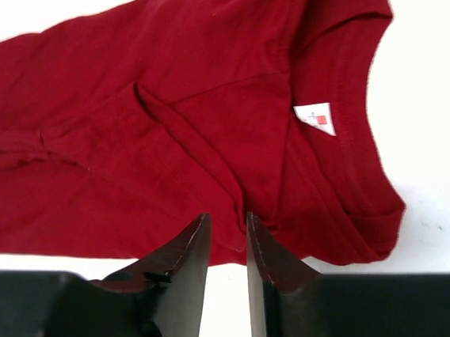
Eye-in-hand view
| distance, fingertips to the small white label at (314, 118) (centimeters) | 11 |
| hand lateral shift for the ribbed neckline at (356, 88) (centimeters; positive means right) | 9 |
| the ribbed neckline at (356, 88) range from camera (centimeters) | 21 |
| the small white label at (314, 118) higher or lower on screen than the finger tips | higher |
